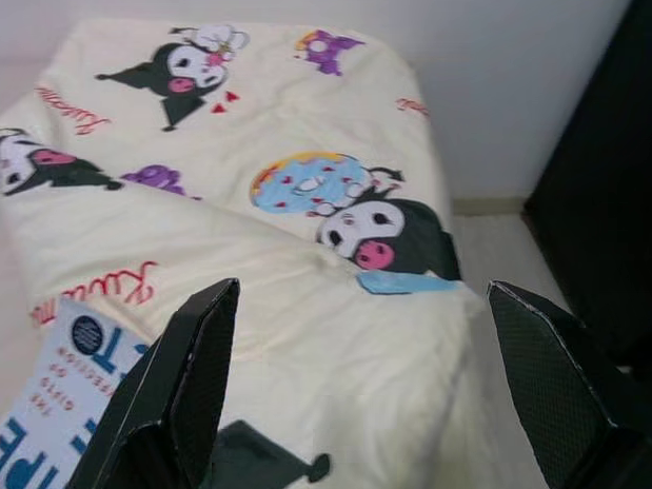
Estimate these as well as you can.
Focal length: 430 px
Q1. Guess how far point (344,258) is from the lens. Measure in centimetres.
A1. 46.1 centimetres.

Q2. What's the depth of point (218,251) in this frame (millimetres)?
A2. 428 millimetres.

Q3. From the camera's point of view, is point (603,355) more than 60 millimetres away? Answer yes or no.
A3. Yes.

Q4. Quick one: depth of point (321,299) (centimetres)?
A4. 37.8 centimetres.

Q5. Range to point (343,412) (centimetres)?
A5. 31.0 centimetres.

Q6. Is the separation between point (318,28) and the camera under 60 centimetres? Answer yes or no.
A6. No.

